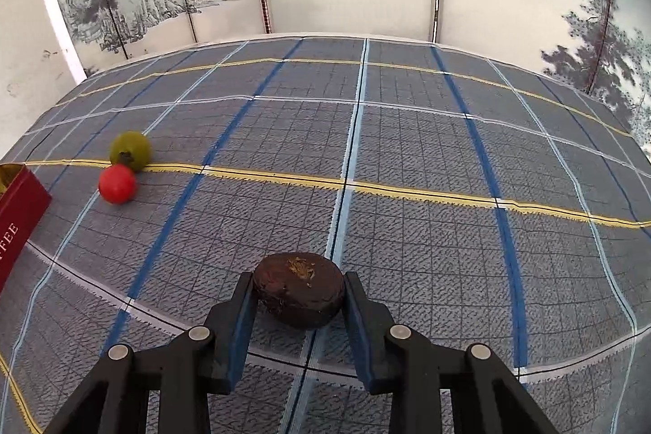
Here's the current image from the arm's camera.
Input: Is the dark brown round fruit located at (299, 288)'s width under 5 centimetres? True or false?
Output: True
Input: Quick one: depth of the dark brown round fruit located at (299, 288)? A rough figure will do.
Output: 10 centimetres
